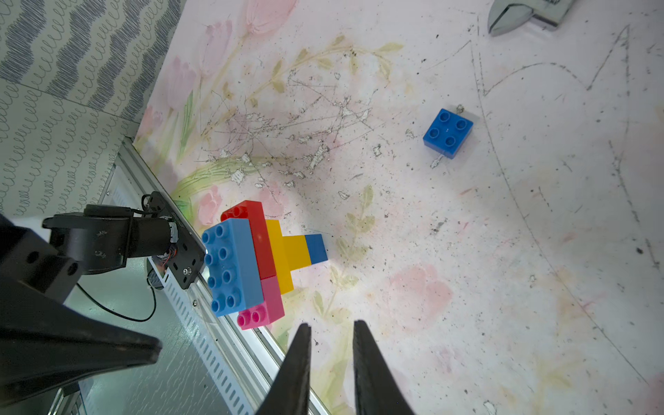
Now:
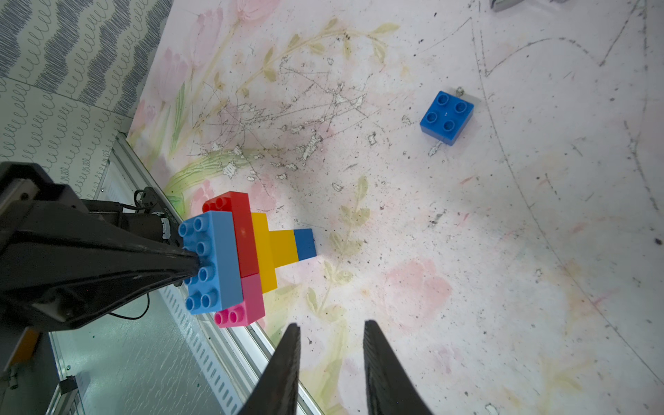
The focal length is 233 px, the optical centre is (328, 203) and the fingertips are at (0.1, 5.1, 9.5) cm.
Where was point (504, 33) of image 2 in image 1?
[500, 56]
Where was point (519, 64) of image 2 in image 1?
[514, 86]
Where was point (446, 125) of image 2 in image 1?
[448, 141]
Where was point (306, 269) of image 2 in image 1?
[313, 273]
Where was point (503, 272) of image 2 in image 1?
[500, 277]
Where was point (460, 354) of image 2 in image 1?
[460, 354]
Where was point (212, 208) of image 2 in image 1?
[230, 216]
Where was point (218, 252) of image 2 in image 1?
[239, 257]
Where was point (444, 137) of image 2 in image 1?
[445, 151]
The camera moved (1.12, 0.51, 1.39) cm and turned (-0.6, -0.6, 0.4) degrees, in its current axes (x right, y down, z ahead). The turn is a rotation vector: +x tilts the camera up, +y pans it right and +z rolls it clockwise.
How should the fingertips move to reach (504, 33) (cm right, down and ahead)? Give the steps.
Same point in image 1: (500, 56)
Lens distortion: small
With the camera's turn undone = (500, 56) rotated by (0.6, 0.6, -0.4) degrees = (504, 50)
Parallax in y = 50 - 33 = 17 px
Pixels from centre = 50 - 203 = -153 px
Depth = (focal length × move down - pixels from centre × move ahead) / parallax = (233 × 0.51 - (-153) × 1.39) / 17 = (118.83 - (-212.67)) / 17 = 331.5 / 17 = 19.5 cm
Right of the camera ≈ 14.7 cm
Down from the camera ≈ -13.3 cm
Offset = (right, down, depth) - fingertips = (14.7, -13.3, 19.5) - (0.1, 5.1, 9.5) = (14.6, -18.4, 10.0) cm
Between the fingers? no
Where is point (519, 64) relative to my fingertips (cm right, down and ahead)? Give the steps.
Same point in image 1: (514, 86)
Lens distortion: small, but non-square pixels can throw off triangulation
Depth by eye ≈ 19.6 cm
Right of the camera ≈ 16.1 cm
Down from the camera ≈ -10.9 cm
Offset = (right, down, depth) - fingertips = (16.1, -10.9, 19.6) - (0.1, 5.1, 9.5) = (16.0, -16.0, 10.1) cm
Between the fingers? no
